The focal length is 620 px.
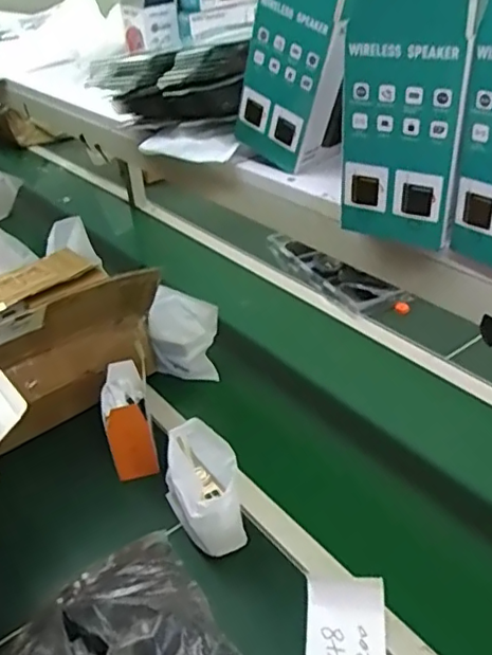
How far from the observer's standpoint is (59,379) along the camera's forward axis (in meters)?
1.005

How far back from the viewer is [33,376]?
0.971m

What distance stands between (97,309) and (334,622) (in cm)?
55.5

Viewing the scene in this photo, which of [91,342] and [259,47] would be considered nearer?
[259,47]

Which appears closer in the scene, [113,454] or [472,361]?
[113,454]

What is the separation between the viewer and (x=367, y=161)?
464mm

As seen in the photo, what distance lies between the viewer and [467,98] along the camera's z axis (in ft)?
1.329

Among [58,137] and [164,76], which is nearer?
[164,76]

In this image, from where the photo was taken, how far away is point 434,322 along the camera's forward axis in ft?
4.093

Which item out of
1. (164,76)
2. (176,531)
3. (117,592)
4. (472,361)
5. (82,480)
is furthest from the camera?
(472,361)

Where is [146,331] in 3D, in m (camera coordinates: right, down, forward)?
(-0.185, 0.008, 1.133)

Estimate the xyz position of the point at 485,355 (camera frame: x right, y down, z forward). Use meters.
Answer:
(0.443, 0.051, 1.168)

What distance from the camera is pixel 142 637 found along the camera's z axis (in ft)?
2.215

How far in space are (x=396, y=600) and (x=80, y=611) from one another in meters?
0.683

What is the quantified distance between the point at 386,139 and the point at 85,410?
786 millimetres

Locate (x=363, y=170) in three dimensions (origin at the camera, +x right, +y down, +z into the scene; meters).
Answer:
(0.088, -0.118, 0.469)

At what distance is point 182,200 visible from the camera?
1893mm

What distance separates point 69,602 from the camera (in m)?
0.756

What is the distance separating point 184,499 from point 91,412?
0.367m

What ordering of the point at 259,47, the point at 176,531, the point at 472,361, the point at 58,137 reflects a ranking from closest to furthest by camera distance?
the point at 259,47 → the point at 176,531 → the point at 472,361 → the point at 58,137

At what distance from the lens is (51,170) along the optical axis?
258.7 cm

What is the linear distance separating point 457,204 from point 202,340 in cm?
70.7

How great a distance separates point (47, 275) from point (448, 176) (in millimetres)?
894
